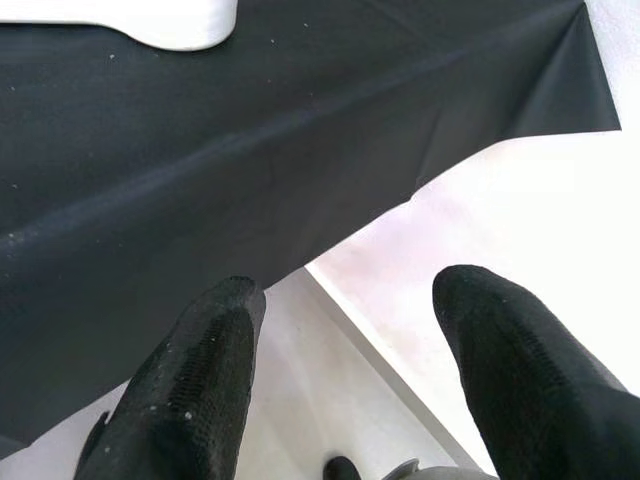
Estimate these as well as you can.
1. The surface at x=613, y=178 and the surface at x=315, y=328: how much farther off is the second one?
Roughly 53.3 cm
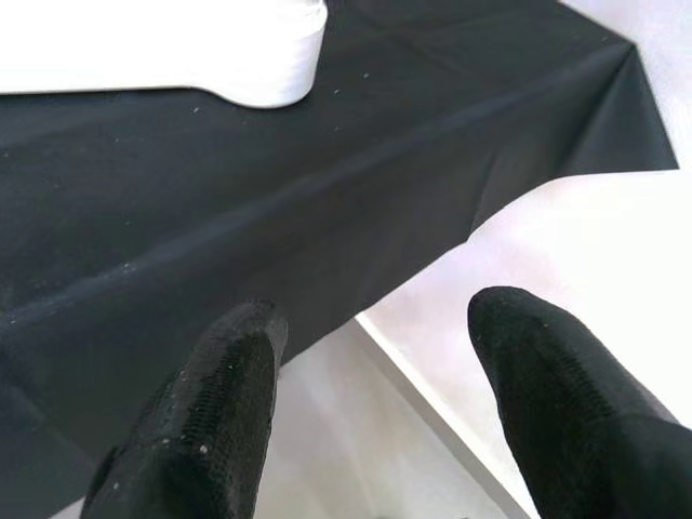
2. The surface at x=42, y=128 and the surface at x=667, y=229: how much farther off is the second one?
Roughly 20.9 cm
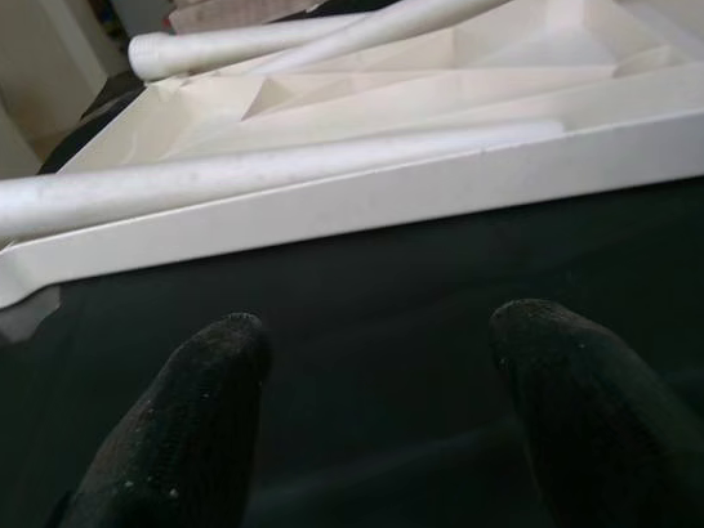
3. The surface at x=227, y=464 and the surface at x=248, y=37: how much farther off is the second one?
Roughly 44.1 cm
